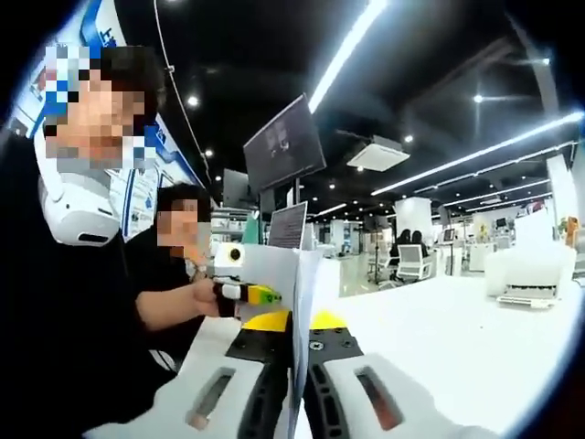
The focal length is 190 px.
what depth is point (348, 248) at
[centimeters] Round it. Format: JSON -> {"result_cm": 525}
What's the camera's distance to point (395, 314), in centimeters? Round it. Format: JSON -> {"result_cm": 46}
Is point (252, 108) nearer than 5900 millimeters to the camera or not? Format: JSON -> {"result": true}
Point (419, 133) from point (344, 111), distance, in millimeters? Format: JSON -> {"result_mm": 1478}
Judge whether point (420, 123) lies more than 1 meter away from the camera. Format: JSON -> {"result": true}
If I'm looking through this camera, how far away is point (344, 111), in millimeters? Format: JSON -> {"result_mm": 2477}
